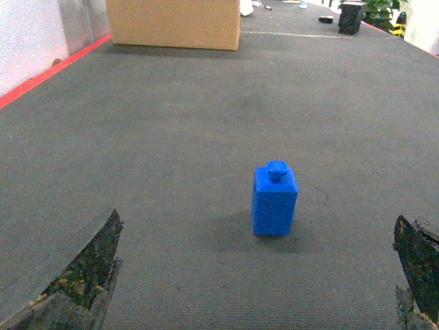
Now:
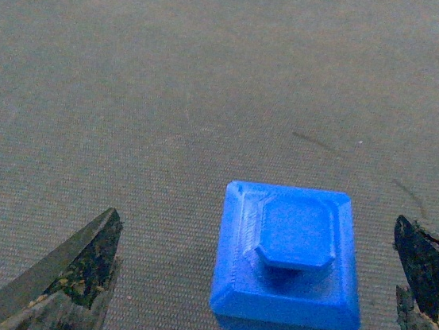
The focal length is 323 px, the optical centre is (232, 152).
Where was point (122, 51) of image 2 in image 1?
[182, 146]
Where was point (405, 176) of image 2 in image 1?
[318, 184]
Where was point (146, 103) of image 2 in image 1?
[202, 165]
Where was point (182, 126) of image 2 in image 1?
[221, 172]
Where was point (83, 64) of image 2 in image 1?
[165, 151]
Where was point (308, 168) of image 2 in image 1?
hidden
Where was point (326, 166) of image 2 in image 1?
hidden
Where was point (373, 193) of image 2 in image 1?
[306, 190]
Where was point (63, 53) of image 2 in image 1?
[153, 148]
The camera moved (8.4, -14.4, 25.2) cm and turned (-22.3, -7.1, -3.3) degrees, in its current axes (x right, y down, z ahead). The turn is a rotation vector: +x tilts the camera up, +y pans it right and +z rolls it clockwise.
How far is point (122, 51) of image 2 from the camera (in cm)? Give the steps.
Match in image 1: (182, 146)
Lens distortion: small
Without the rotation = (182, 146) rotated by (22.3, 7.1, 3.3) degrees = (225, 11)
Shift in x = 225 - 122 = 103 px
Pixels from centre = 225 - 232 = -7 px
Depth = (focal length · move right - pixels from centre · move ahead) / shift = (323 · 8.4 - (-7) · 25.2) / 103 = (2713.2 - (-176.4)) / 103 = 2889.6 / 103 = 28.1 cm
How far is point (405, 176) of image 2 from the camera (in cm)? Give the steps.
Match in image 1: (318, 184)
Lens distortion: small
Without the rotation = (318, 184) rotated by (22.3, 7.1, 3.3) degrees = (369, 61)
Shift in y = 61 - 176 = -115 px
Pixels from centre = 61 - 152 = -91 px
Depth = (focal length · move down - pixels from centre · move ahead) / shift = (323 · (-14.4) - (-91) · 25.2) / (-115) = (-4651.2 - (-2293.2)) / (-115) = -2358 / (-115) = 20.5 cm
